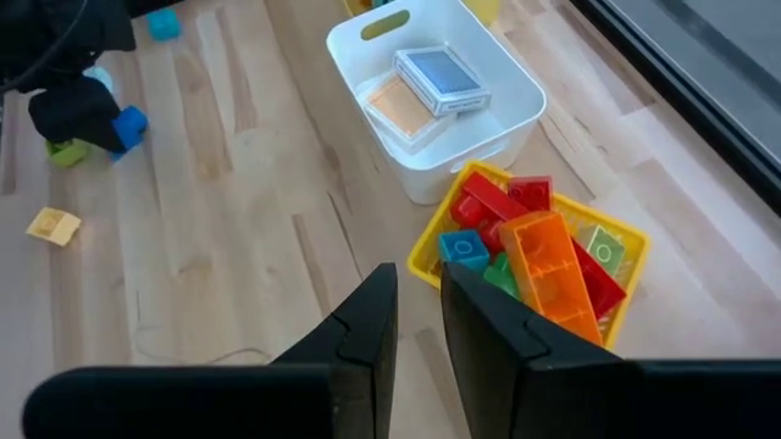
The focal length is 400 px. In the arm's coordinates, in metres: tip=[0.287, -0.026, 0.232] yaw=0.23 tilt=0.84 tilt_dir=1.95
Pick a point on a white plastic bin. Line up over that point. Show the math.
White plastic bin: at (488, 73)
Going straight down, the gripper lands at: (450, 372)
Gap right in the image ~ 0.058 m
Gap up in the image ~ 0.275 m
Image right, in the arm's axes = (cos(yaw), sin(yaw)) = (cos(0.23), sin(0.23)) = (0.974, 0.228)
Image up, in the arm's axes = (-sin(yaw), cos(yaw)) = (-0.228, 0.974)
Move = gap right * image right + gap up * image up = 0.058 * (0.974, 0.228) + 0.275 * (-0.228, 0.974) = (-0.006, 0.281) m
New position = tip + move = (0.287, -0.026) + (-0.006, 0.281) = (0.281, 0.255) m
Distance to move = sqrt((-0.006)**2 + 0.281**2) = 0.281 m
Lined up to begin with (within 0.02 m)? 0.281 >= 0.02, so no
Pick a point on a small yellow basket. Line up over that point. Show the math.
Small yellow basket: at (430, 245)
Going straight down, the gripper lands at: (450, 372)
Gap right in the image ~ -0.008 m
Gap up in the image ~ 0.091 m
Image right, in the arm's axes = (cos(yaw), sin(yaw)) = (cos(0.23), sin(0.23)) = (0.974, 0.228)
Image up, in the arm's axes = (-sin(yaw), cos(yaw)) = (-0.228, 0.974)
Move = gap right * image right + gap up * image up = -0.008 * (0.974, 0.228) + 0.091 * (-0.228, 0.974) = (-0.029, 0.087) m
New position = tip + move = (0.287, -0.026) + (-0.029, 0.087) = (0.258, 0.061) m
Distance to move = sqrt((-0.029)**2 + 0.087**2) = 0.092 m
Lined up to begin with (within 0.02 m)? 0.092 >= 0.02, so no
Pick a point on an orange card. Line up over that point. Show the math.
Orange card: at (397, 107)
Going straight down, the gripper lands at: (450, 372)
Gap right in the image ~ -0.036 m
Gap up in the image ~ 0.257 m
Image right, in the arm's axes = (cos(yaw), sin(yaw)) = (cos(0.23), sin(0.23)) = (0.974, 0.228)
Image up, in the arm's axes = (-sin(yaw), cos(yaw)) = (-0.228, 0.974)
Move = gap right * image right + gap up * image up = -0.036 * (0.974, 0.228) + 0.257 * (-0.228, 0.974) = (-0.094, 0.242) m
New position = tip + move = (0.287, -0.026) + (-0.094, 0.242) = (0.193, 0.216) m
Distance to move = sqrt((-0.094)**2 + 0.242**2) = 0.260 m
Lined up to begin with (within 0.02 m)? 0.260 >= 0.02, so no
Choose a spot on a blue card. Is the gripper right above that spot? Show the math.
Blue card: at (442, 73)
Going straight down, the gripper lands at: (450, 372)
Gap right in the image ~ 0.013 m, after correcting for the viewing angle (in raw pixels, the point is left of the landing spot)
Gap up in the image ~ 0.283 m
Image right, in the arm's axes = (cos(yaw), sin(yaw)) = (cos(0.23), sin(0.23)) = (0.974, 0.228)
Image up, in the arm's axes = (-sin(yaw), cos(yaw)) = (-0.228, 0.974)
Move = gap right * image right + gap up * image up = 0.013 * (0.974, 0.228) + 0.283 * (-0.228, 0.974) = (-0.052, 0.279) m
New position = tip + move = (0.287, -0.026) + (-0.052, 0.279) = (0.235, 0.253) m
Distance to move = sqrt((-0.052)**2 + 0.279**2) = 0.284 m
Lined up (within 0.02 m)? 0.284 >= 0.02, so no
